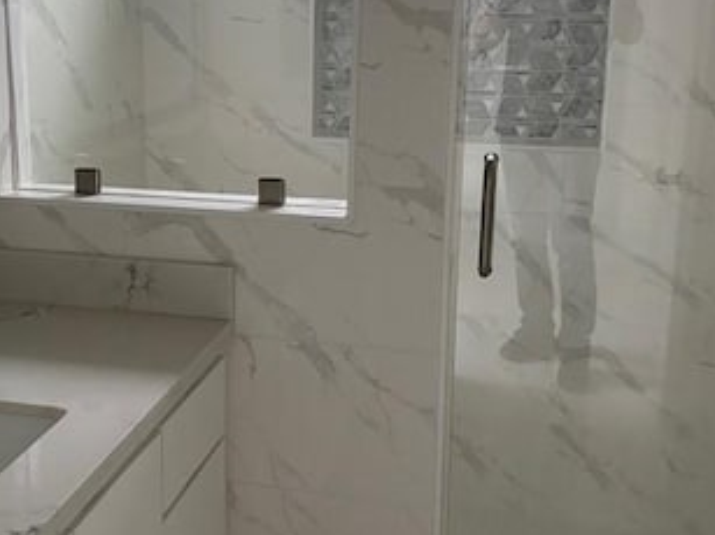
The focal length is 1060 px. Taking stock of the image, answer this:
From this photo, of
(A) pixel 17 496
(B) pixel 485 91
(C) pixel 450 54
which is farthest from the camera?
(B) pixel 485 91

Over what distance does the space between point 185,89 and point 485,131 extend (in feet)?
3.05

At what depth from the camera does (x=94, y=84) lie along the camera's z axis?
7.96ft

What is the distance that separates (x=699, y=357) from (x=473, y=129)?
766mm

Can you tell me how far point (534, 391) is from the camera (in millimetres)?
2352

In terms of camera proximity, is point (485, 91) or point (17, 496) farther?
point (485, 91)

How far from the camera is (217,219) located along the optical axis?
1.89 meters

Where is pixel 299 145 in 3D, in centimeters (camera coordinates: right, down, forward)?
(-13, -28, 237)

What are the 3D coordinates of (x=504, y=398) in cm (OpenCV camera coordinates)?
(30, 27, 229)

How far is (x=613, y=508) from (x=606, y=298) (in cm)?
47

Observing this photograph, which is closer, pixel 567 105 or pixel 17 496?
pixel 17 496

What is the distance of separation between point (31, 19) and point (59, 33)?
0.57ft

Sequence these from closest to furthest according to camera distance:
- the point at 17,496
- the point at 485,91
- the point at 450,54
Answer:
the point at 17,496, the point at 450,54, the point at 485,91

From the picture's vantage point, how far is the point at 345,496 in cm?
201

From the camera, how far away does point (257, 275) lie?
1.90 metres

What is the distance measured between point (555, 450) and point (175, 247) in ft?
3.31

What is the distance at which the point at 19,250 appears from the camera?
6.43 ft

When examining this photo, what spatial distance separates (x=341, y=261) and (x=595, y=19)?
2.53 ft

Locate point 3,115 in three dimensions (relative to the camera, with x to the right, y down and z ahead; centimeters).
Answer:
(-67, -29, 194)

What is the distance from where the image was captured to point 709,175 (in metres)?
2.31

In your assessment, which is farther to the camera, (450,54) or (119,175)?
(119,175)

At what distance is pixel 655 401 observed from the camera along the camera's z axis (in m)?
2.43

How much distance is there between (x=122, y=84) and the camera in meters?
2.57
